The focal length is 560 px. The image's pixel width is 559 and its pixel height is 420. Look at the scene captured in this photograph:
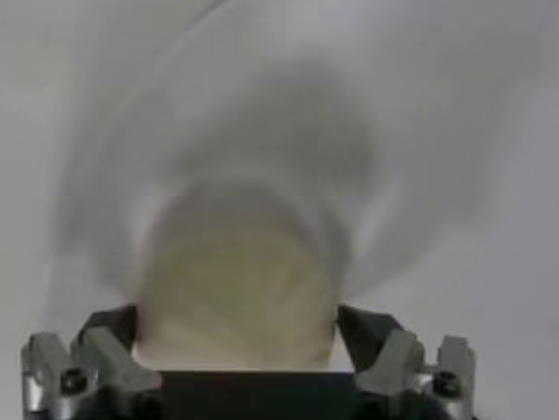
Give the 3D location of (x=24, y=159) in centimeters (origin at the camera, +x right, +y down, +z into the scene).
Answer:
(-11.2, -2.2, 23.5)

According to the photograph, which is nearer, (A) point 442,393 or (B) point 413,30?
(A) point 442,393

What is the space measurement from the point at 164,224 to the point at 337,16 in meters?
0.110

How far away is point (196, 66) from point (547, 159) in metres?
0.149

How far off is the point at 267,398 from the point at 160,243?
0.097 metres

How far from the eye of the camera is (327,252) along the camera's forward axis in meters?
0.242

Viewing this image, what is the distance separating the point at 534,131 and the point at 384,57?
69 millimetres

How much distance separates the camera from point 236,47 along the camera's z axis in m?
0.221

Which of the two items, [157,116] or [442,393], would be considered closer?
[442,393]

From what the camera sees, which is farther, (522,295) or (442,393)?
(522,295)

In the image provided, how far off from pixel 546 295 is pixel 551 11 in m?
0.117

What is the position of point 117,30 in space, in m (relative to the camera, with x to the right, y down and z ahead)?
(-0.070, -0.077, 0.233)

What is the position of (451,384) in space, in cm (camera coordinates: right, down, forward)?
(4.6, 4.7, 16.0)

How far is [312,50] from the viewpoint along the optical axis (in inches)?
8.90

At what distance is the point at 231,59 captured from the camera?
22.2 centimetres

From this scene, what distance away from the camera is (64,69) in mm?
233

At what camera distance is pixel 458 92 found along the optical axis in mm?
237

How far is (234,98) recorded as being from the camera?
0.226m

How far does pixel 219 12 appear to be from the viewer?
226 millimetres

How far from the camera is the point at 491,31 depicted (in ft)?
0.770

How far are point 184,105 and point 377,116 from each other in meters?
0.079
